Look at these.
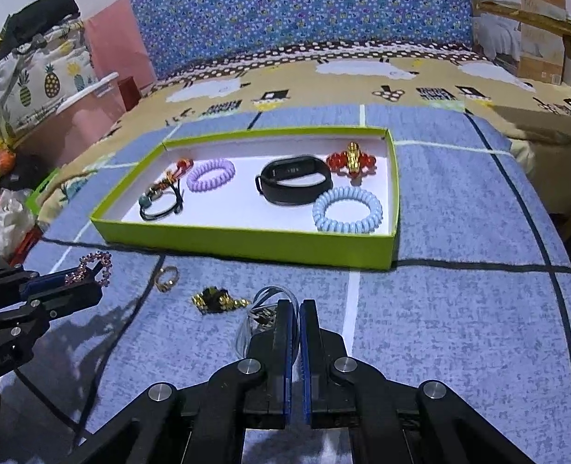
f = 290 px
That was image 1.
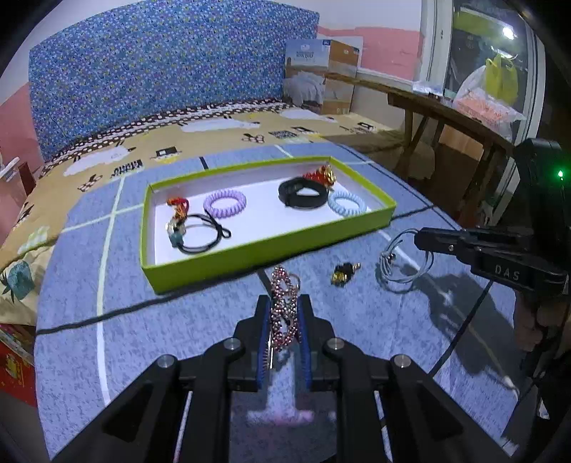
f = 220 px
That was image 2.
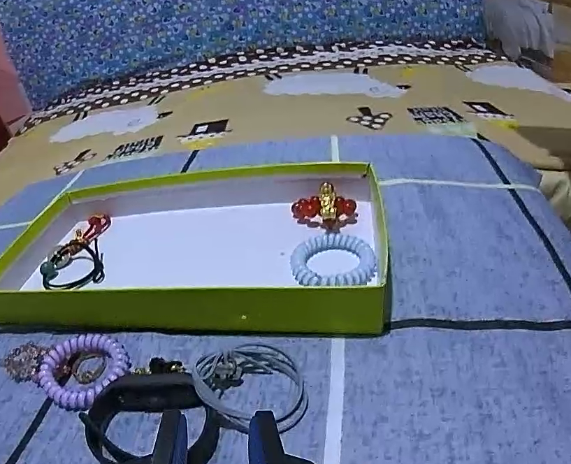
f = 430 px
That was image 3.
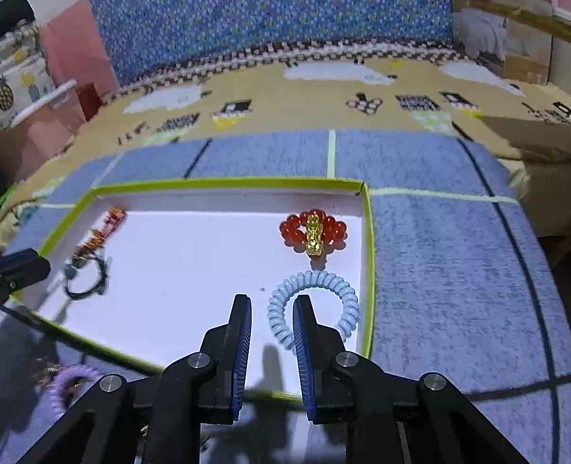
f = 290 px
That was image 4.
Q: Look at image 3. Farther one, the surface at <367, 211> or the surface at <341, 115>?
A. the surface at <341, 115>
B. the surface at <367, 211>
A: A
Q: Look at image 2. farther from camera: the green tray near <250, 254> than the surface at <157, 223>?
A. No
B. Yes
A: A
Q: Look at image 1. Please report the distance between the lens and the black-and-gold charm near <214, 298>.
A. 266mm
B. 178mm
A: B
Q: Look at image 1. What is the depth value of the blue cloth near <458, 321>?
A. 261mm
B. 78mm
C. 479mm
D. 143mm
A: D
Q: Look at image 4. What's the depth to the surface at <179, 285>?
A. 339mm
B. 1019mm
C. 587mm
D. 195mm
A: D
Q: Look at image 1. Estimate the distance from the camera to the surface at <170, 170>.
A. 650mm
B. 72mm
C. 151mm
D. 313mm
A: D
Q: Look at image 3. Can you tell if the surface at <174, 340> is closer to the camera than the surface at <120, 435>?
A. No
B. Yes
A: A
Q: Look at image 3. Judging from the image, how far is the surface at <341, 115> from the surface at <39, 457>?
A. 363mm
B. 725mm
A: B
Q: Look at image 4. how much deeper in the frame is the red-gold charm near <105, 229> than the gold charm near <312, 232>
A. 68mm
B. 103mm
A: A
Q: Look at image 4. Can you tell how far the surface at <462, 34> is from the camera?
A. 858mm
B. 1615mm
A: A
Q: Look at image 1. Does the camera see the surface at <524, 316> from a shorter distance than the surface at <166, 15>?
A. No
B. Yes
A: B
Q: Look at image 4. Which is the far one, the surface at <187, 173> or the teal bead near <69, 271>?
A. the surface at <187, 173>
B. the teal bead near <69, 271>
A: A
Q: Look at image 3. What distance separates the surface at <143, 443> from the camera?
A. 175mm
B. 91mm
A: A
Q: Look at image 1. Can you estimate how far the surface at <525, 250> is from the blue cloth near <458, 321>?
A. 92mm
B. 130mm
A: A
